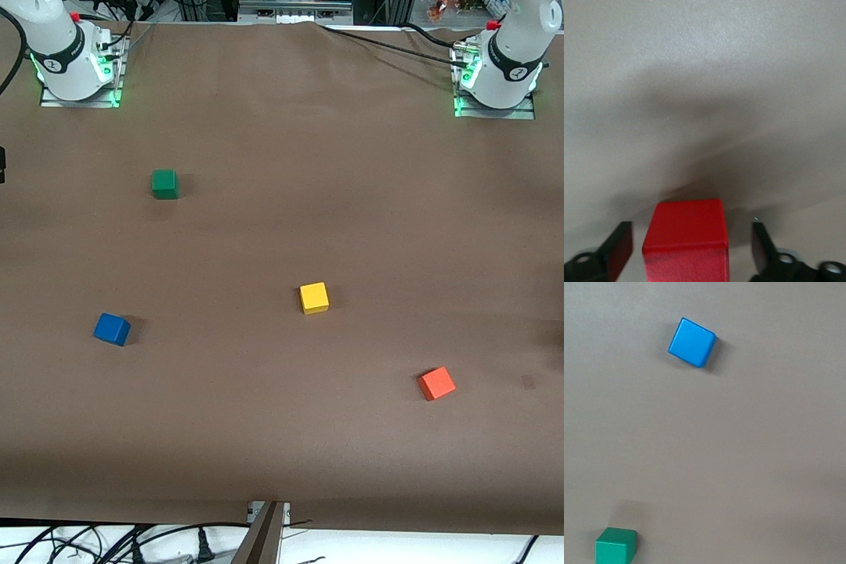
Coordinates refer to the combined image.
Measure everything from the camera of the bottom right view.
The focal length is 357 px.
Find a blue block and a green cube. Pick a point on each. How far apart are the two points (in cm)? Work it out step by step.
Blue block: pixel (693, 343), depth ~ 47.3 cm
Green cube: pixel (615, 549), depth ~ 55.5 cm
Difference in the image plane ~ 32.4 cm
Depth difference = 55.5 - 47.3 = 8.2 cm
Distance = sqrt(difference in the image plane**2 + depth difference**2) = sqrt(32.4**2 + 8.2**2) = 33.4 cm
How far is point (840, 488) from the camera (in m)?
0.580
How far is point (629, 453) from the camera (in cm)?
56.3
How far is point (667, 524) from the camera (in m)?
0.595
